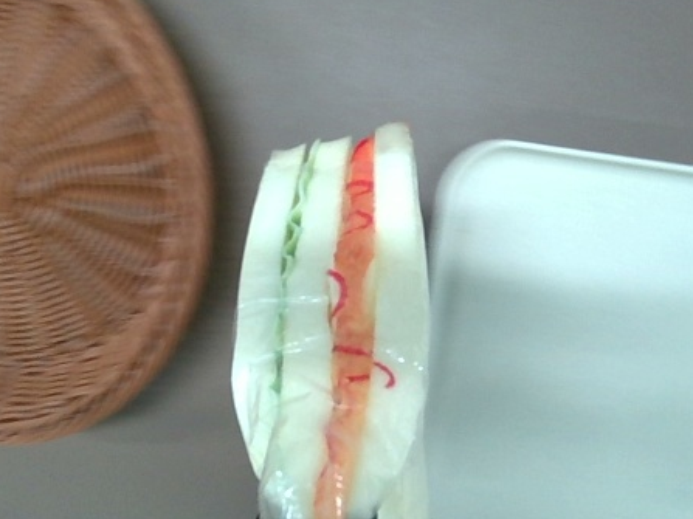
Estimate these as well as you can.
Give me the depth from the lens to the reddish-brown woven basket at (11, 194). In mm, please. 365 mm
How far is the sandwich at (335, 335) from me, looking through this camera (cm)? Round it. 14 cm
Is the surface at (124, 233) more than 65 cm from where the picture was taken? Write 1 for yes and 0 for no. 0
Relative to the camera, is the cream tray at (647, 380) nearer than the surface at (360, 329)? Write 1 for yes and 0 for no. 0
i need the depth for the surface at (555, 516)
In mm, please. 355 mm
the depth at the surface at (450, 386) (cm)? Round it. 35 cm
